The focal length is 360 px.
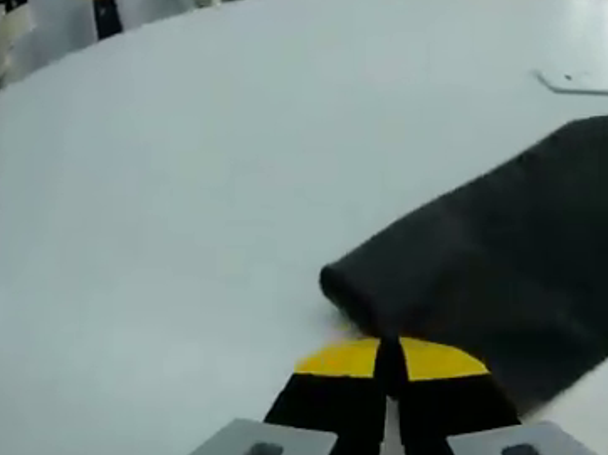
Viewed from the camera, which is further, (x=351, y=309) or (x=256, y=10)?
(x=256, y=10)

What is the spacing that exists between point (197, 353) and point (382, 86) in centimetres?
26.2

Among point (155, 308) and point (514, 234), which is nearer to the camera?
point (514, 234)

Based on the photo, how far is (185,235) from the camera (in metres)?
0.213

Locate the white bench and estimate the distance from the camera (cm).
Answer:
[141,214], 23.7 cm

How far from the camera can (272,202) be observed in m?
0.217

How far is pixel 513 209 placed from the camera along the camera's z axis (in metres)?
0.154

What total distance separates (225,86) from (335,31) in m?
0.187

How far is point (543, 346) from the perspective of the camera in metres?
0.109

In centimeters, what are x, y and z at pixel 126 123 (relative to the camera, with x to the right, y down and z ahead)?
(-20.6, -10.7, 35.5)

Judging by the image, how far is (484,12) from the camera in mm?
440

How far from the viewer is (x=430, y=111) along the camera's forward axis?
0.835 ft

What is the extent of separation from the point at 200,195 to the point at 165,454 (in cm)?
16.3

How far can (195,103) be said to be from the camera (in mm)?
347

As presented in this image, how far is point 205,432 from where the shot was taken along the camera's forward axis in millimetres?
131

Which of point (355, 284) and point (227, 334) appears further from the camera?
point (227, 334)

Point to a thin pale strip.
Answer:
[602,93]

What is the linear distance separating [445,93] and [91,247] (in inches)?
12.10

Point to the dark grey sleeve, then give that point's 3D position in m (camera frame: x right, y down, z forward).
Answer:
[543, 256], at (0.105, 0.015, 0.132)

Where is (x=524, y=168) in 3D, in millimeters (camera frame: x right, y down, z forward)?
(125, -32, 174)
